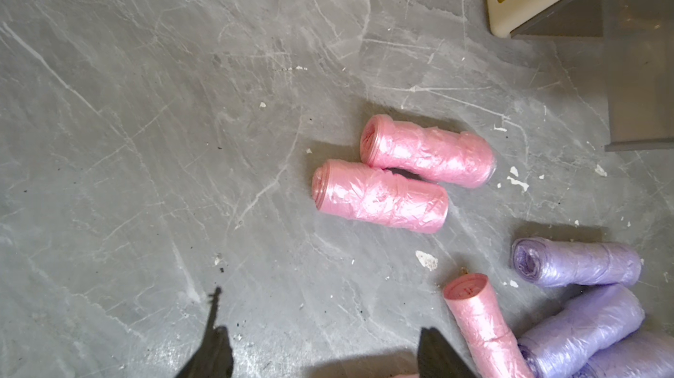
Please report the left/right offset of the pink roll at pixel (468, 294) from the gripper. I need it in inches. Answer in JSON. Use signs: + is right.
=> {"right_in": 4.5}
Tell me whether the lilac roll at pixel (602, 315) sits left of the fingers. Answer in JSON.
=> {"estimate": false}
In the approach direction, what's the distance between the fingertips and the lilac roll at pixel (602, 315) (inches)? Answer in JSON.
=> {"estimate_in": 4.7}
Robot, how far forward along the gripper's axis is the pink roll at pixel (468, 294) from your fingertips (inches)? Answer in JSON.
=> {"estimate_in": 4.5}
